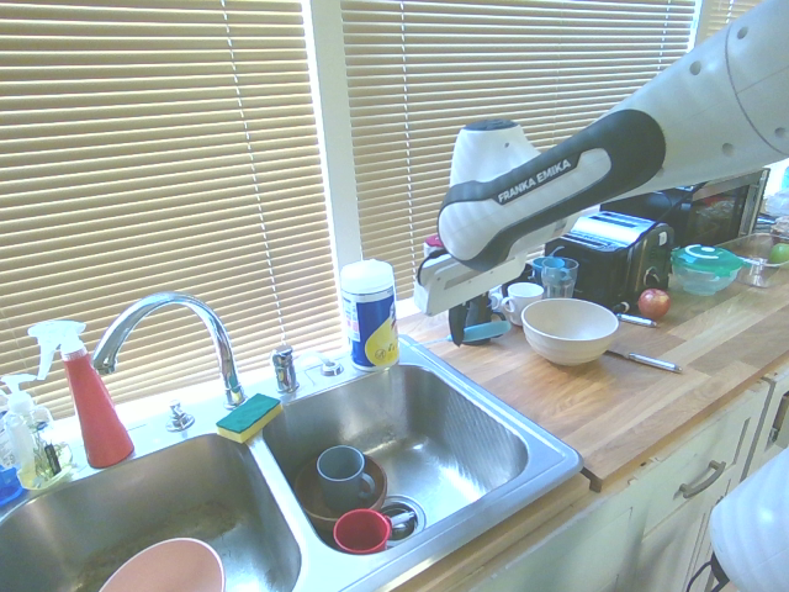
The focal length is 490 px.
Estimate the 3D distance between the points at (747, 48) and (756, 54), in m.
0.009
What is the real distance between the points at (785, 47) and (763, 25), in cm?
2.6
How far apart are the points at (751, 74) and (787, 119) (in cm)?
4.0
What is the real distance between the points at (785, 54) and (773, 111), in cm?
3.6
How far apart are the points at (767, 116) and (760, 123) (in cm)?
0.7
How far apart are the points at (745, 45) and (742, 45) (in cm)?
0.2
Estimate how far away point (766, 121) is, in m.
0.35
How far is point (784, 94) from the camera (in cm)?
33.2
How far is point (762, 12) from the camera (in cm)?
34.3
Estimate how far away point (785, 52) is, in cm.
32.4
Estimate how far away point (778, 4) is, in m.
0.34
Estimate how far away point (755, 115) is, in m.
0.35
